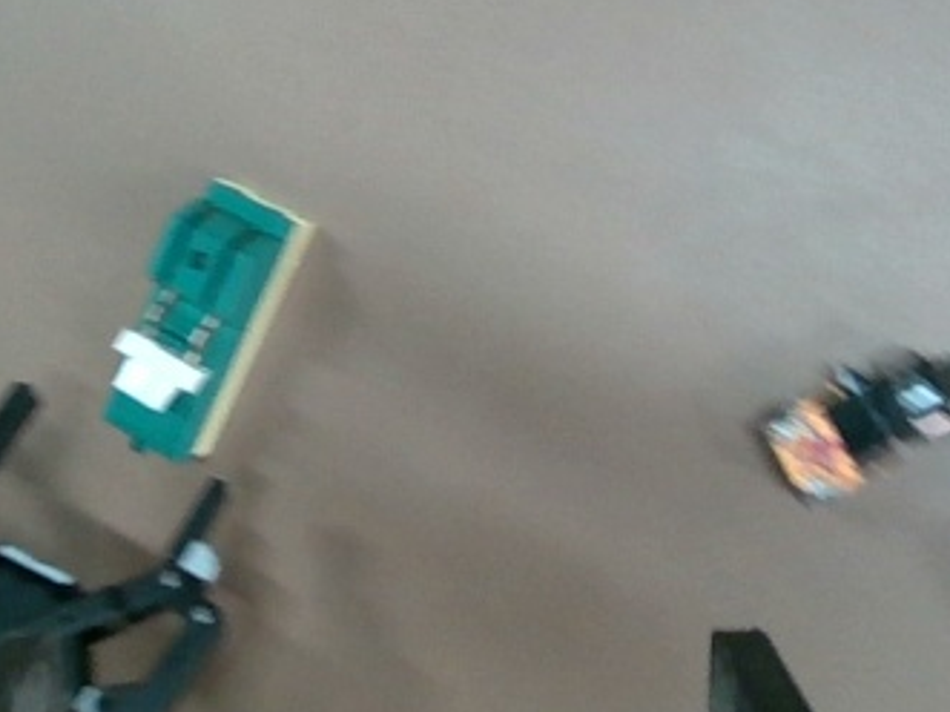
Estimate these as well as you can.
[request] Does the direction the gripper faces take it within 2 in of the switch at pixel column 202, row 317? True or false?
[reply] False.
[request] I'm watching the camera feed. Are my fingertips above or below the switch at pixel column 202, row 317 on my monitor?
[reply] Below.
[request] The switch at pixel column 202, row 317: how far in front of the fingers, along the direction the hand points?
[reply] 12.4 in.
